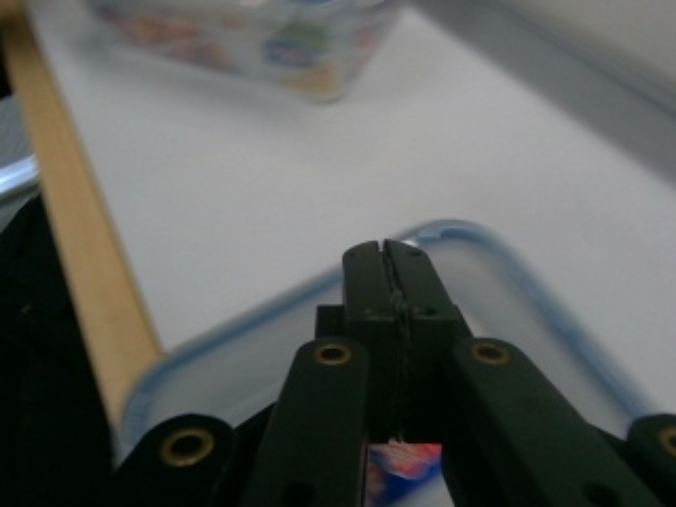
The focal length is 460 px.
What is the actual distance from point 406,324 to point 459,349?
0.01 metres

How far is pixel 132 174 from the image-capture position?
0.24 meters

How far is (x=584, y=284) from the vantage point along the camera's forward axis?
0.19 metres

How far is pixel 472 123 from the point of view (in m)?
0.24

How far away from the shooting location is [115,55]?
305 mm

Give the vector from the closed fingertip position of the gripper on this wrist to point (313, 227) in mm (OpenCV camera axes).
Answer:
(-21, -19, 104)

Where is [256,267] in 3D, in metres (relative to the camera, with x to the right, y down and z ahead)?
(-0.037, 0.006, 0.207)

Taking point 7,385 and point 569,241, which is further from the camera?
point 7,385

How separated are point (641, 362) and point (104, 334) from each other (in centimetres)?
21.6

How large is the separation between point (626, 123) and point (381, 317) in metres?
0.22

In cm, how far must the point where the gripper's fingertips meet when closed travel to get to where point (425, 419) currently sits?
4.1

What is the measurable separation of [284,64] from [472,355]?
224mm

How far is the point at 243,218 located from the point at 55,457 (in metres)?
0.15

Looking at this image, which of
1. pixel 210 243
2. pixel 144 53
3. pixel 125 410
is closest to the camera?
pixel 125 410

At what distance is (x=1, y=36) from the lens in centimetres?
34.6

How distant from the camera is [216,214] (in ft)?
0.74

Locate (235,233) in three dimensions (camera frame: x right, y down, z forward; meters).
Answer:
(-0.048, -0.010, 0.218)

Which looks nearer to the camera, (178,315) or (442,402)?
(442,402)

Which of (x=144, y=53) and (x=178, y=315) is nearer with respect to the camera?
(x=178, y=315)

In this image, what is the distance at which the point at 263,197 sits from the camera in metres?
0.23

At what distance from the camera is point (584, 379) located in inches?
6.60

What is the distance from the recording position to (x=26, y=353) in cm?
26.5

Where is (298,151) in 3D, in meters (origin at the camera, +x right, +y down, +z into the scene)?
(-0.021, -0.054, 0.243)

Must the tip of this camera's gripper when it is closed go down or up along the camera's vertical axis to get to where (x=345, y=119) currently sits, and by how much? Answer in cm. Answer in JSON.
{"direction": "up", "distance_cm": 8.1}

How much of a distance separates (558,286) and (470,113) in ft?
0.36

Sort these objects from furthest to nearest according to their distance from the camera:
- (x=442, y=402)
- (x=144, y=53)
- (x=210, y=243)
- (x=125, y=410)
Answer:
(x=144, y=53) → (x=210, y=243) → (x=125, y=410) → (x=442, y=402)

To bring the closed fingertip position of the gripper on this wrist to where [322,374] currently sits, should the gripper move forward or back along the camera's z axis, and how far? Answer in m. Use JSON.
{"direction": "back", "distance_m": 0.045}
